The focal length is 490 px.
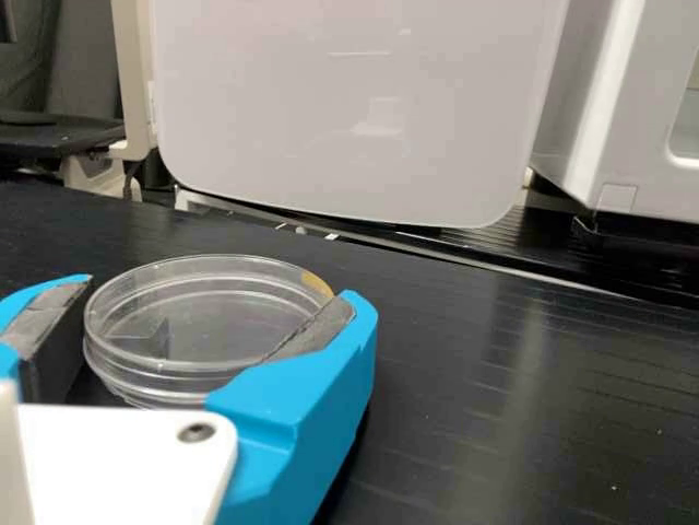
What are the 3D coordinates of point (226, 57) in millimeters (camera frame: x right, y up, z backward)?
(-81, 135, -328)

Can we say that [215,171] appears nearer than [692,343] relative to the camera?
No

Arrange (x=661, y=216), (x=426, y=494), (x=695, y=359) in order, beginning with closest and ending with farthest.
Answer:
(x=426, y=494) < (x=695, y=359) < (x=661, y=216)

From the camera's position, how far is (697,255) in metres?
0.29

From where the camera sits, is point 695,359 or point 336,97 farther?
point 336,97

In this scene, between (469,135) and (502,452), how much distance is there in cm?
20.9

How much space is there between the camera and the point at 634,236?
0.988ft

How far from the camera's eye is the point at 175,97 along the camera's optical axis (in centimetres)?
35.1

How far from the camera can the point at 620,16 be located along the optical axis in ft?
0.86

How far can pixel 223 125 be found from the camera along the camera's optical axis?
0.35 meters

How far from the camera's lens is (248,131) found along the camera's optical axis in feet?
1.13

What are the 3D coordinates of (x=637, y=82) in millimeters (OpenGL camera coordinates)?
(161, 100, -276)

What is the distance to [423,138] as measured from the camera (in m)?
0.31

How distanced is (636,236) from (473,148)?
4.41 inches

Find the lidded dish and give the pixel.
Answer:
(198, 312)

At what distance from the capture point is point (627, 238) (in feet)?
0.99

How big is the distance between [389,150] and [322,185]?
0.177ft
